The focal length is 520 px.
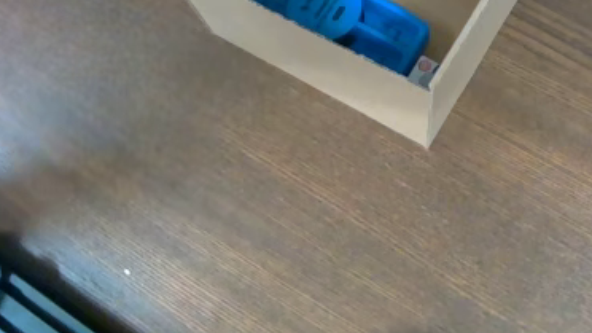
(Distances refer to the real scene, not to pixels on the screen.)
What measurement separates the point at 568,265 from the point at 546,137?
0.287 feet

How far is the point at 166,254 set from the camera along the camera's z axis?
1.241ft

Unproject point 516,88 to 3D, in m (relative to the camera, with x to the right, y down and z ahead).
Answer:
(0.157, -0.056, 0.351)

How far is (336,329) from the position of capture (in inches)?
13.29

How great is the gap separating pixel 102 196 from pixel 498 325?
0.967ft

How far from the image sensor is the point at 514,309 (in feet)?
1.03

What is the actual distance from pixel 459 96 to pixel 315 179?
0.12m

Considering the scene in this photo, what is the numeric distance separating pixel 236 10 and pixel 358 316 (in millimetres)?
210

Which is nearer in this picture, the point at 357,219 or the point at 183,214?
the point at 357,219

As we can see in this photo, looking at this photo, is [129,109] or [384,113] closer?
[384,113]

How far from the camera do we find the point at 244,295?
1.174ft

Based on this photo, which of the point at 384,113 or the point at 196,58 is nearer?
the point at 384,113

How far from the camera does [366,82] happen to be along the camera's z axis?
0.992 feet

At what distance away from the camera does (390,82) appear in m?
0.28

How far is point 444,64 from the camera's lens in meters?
0.26

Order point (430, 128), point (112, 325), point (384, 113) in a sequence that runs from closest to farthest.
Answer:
1. point (430, 128)
2. point (384, 113)
3. point (112, 325)

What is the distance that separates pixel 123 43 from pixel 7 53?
0.329ft

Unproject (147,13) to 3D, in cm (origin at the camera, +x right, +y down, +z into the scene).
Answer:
(-11.7, -12.3, 43.6)

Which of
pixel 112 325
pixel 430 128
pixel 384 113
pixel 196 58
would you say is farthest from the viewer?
pixel 196 58

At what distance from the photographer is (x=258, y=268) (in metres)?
0.36

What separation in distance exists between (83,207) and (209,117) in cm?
11.3

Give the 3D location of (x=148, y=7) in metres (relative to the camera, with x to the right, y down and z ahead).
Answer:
(-0.116, -0.128, 0.437)

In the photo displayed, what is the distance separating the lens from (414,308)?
32.9cm
